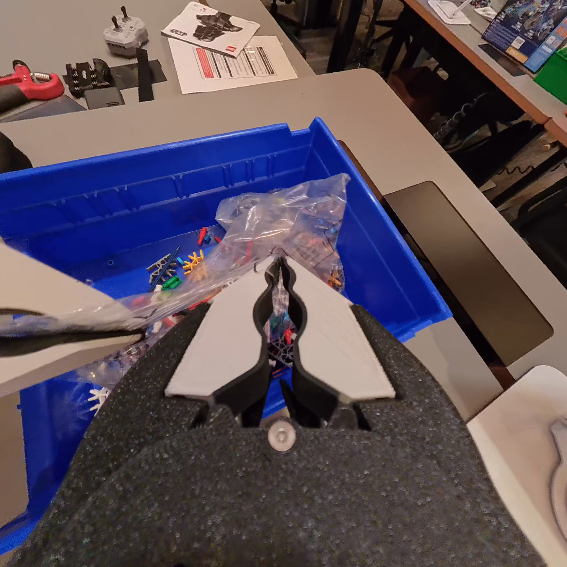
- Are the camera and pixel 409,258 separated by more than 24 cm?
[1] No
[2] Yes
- [1] No
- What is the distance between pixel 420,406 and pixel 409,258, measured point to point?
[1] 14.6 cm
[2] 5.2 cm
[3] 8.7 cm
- [1] 14.6 cm
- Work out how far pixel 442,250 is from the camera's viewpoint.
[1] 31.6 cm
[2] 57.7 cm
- [1] 31.6 cm
